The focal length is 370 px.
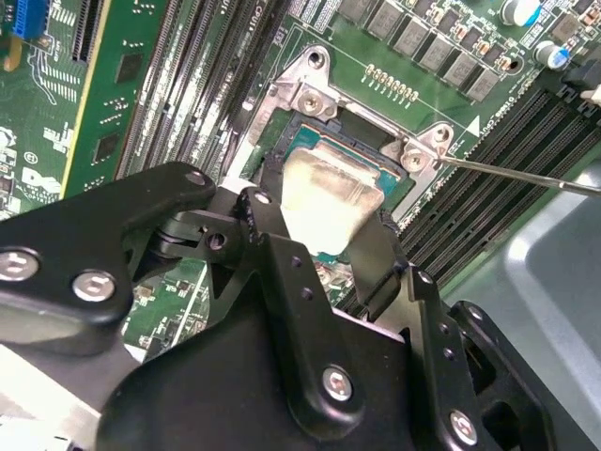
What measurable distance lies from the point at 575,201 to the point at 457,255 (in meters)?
0.052

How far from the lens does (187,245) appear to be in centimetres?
10.1

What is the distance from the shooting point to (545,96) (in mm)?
131

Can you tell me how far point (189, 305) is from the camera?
19.9cm

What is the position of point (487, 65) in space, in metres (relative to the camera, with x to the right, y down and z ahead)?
(0.066, -0.055, 0.128)

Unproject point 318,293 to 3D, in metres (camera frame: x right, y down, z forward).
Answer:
(0.004, 0.015, 0.081)

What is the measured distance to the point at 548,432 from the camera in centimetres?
8.0

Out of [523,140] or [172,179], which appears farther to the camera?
[523,140]

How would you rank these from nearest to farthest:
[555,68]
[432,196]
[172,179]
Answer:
[172,179] < [555,68] < [432,196]

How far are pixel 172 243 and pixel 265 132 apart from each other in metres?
0.062

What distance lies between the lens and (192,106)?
0.444 feet

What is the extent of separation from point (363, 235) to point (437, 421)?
91mm

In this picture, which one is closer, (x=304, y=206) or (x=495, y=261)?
(x=304, y=206)

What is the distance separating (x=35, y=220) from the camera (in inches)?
2.59

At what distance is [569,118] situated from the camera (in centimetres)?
13.7

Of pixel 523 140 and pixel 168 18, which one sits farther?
pixel 523 140

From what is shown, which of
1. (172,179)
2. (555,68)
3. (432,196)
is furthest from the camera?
(432,196)

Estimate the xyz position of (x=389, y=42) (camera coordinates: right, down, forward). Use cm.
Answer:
(3.0, -6.0, 12.3)

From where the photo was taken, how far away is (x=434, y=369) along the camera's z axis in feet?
0.255

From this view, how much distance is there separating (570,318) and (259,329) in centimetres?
12.8

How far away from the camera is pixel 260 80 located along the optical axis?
0.429 ft

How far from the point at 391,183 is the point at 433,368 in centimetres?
8.6

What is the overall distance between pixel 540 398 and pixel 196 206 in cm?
9.8
